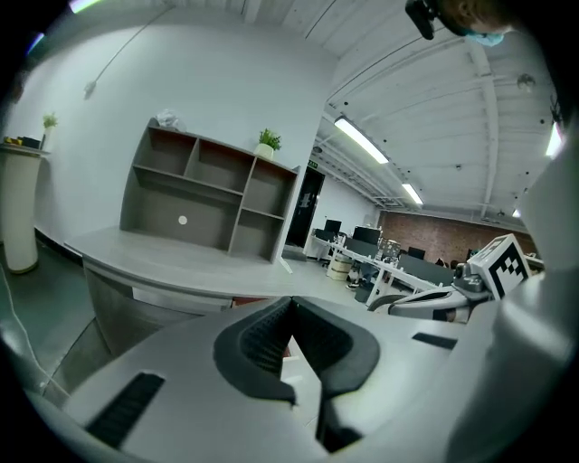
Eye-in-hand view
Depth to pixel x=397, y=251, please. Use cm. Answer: 207.9 centimeters
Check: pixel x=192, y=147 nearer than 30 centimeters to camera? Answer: no
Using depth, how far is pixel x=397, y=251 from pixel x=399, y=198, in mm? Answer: 2973 millimeters
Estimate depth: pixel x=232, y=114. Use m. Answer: 0.628 meters
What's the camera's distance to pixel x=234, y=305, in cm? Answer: 43.6 centimeters
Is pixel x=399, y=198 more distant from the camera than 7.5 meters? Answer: no
